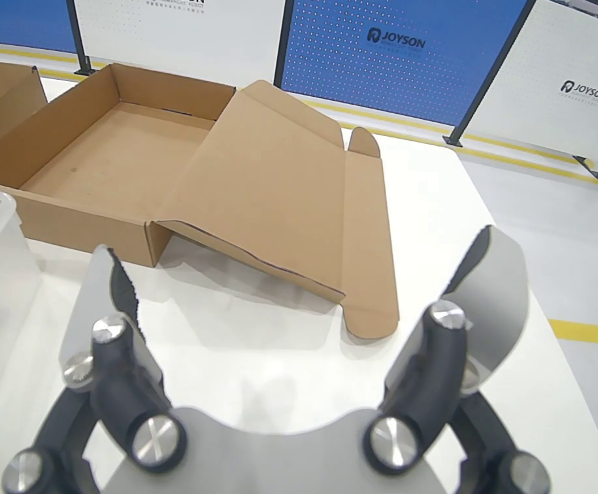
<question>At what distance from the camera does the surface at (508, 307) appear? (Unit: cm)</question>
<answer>8.6 centimeters</answer>
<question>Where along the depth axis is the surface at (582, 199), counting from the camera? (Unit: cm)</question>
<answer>225.6 centimeters</answer>
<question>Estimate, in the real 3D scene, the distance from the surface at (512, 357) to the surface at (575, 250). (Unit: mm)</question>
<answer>2040 millimeters</answer>
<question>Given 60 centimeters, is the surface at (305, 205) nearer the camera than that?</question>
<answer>yes</answer>
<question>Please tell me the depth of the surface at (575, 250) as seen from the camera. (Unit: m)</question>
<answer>1.828 meters</answer>
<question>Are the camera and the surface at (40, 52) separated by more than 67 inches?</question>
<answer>yes</answer>
